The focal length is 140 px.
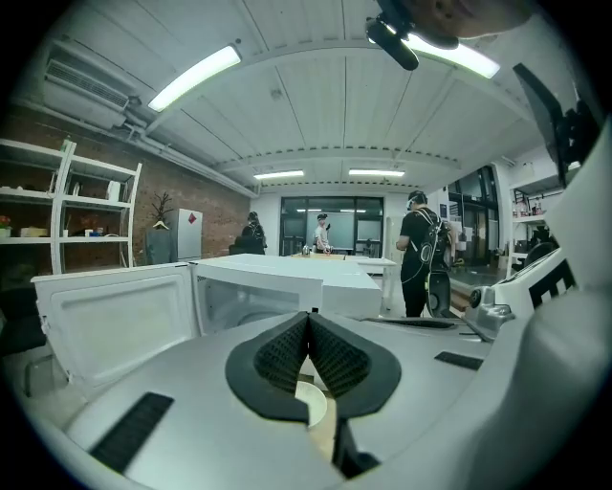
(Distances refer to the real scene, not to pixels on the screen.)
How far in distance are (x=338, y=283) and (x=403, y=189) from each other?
5046 mm

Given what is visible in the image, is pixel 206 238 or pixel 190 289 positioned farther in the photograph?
pixel 206 238

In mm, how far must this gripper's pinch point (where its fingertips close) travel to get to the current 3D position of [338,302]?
125

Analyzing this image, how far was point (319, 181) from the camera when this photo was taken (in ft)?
14.056

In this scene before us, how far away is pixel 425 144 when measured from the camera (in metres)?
1.886

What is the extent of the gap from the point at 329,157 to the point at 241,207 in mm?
3192

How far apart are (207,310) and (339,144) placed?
3.069 m

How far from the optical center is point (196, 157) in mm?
2548

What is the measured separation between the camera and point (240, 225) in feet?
14.515

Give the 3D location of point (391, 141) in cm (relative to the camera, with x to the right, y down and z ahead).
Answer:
(152.5, -183.5, 204.1)

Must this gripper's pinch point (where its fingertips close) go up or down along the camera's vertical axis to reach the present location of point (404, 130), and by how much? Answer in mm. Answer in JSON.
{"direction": "up", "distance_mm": 1880}

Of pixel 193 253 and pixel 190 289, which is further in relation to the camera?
pixel 193 253

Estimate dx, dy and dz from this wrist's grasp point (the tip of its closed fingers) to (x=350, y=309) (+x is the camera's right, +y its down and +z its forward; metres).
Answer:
(0.063, 0.053, 0.104)

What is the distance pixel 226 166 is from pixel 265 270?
3786mm

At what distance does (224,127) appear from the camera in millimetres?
1830

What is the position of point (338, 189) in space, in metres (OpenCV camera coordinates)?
(0.999, -1.723, 4.344)

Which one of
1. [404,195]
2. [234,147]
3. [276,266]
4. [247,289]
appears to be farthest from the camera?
[404,195]

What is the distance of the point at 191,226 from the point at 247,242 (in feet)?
3.890

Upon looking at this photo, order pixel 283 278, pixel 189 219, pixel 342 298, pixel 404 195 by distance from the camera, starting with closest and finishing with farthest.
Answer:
pixel 342 298 → pixel 283 278 → pixel 189 219 → pixel 404 195

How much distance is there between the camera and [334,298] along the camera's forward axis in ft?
0.724

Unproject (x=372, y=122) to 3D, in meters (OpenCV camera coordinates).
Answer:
(1.005, -1.852, 1.697)

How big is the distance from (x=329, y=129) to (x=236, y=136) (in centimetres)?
164.5

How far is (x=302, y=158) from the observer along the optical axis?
265.4 cm

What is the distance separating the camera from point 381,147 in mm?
2299

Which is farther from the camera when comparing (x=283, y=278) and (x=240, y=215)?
(x=240, y=215)

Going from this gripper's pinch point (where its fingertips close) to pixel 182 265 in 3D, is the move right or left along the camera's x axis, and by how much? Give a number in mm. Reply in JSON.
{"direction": "left", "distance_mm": 314}

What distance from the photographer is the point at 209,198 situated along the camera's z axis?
3.113 meters
